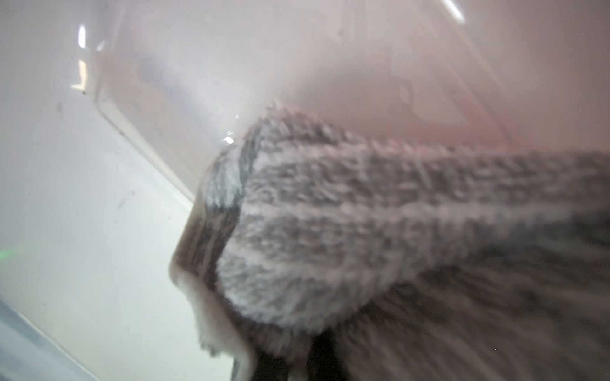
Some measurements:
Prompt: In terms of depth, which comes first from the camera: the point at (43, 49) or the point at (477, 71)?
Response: point at (477, 71)

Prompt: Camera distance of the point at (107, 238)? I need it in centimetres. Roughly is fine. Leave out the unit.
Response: 14

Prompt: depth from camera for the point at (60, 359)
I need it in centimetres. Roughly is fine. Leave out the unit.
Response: 22

